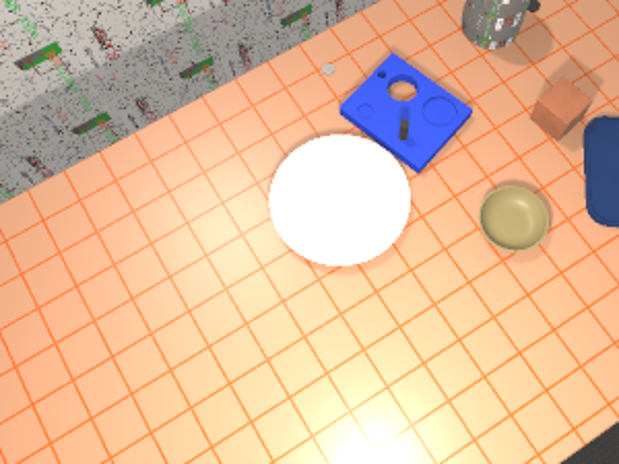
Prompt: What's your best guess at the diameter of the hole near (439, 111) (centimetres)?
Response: 4.8 centimetres

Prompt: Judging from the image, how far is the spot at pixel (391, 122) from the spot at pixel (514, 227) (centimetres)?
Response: 21.9 centimetres

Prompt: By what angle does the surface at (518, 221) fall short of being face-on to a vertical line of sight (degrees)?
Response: 2°

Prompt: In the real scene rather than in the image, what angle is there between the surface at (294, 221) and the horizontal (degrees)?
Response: 20°

